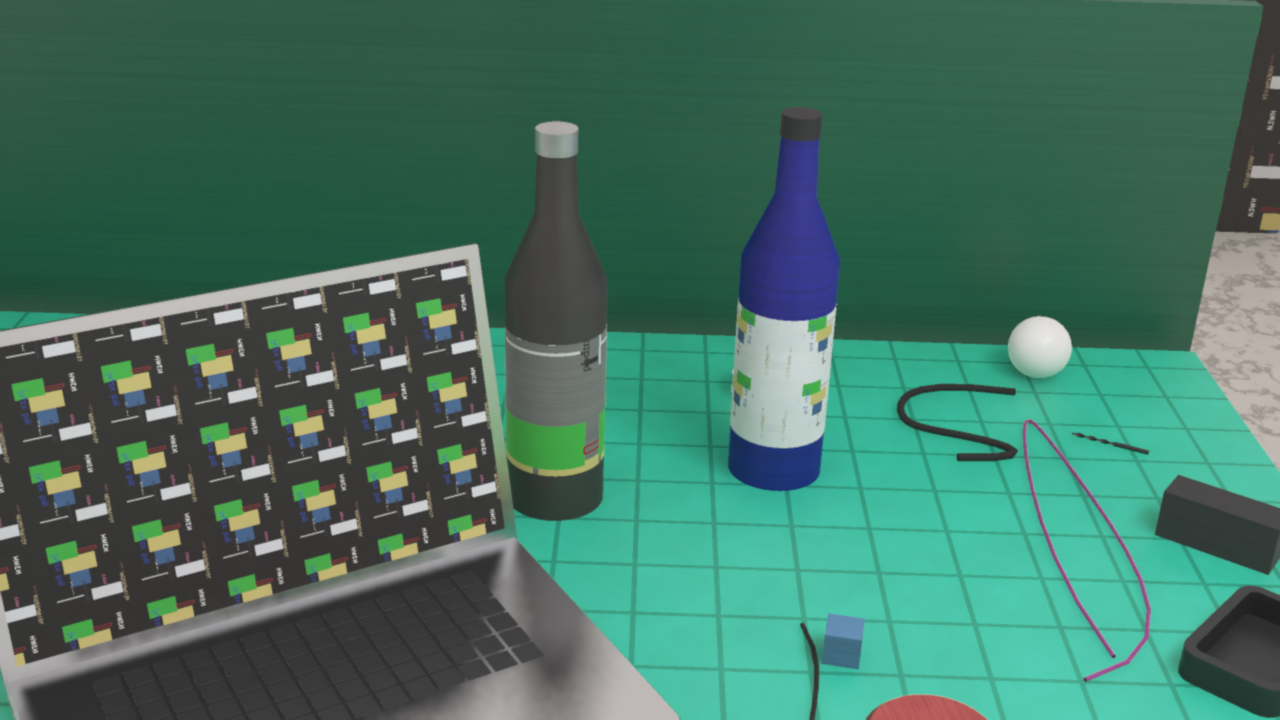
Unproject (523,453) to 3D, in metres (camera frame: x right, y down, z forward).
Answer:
(-0.088, 0.071, 1.144)

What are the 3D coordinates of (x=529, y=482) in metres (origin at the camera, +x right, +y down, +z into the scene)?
(-0.084, 0.093, 1.152)

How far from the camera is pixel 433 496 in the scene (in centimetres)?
108.1

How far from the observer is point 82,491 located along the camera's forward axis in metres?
0.959

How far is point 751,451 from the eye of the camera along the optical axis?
1203 mm

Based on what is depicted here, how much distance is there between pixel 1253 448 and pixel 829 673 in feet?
1.683

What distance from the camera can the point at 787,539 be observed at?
1.149 m

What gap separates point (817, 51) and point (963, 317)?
0.310 meters

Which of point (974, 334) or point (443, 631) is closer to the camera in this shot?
point (443, 631)

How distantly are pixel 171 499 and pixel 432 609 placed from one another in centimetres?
18.8

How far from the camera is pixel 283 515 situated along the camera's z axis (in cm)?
102.7

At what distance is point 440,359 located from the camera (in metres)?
1.069

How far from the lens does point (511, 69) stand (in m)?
1.396

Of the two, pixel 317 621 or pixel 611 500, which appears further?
pixel 611 500

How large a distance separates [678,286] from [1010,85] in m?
0.366

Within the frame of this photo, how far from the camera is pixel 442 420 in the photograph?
107.6cm

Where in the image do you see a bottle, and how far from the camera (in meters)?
[785, 323], 1.146 meters

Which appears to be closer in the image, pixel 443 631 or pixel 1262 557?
pixel 443 631
